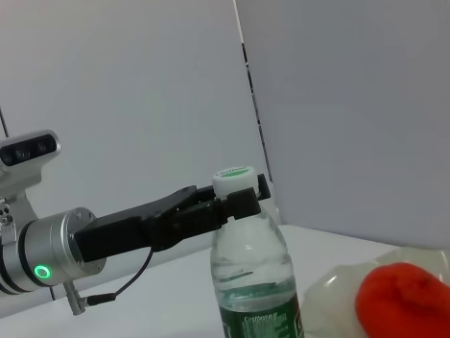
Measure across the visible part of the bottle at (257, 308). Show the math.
True span: about 5.8 cm
Edge pixels: (221, 316), (298, 301)
Apparent span = sqrt((298 - 221)^2 + (316 - 301)^2) = 78 px
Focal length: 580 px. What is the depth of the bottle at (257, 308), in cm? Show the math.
Distance = focal length * true span / apparent span = 580 * 5.8 / 78 = 43.1 cm
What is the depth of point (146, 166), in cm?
91.8
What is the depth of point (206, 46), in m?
0.93
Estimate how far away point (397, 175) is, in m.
0.73
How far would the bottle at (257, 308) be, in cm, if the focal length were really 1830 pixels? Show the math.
Distance = focal length * true span / apparent span = 1830 * 5.8 / 78 = 136.1 cm
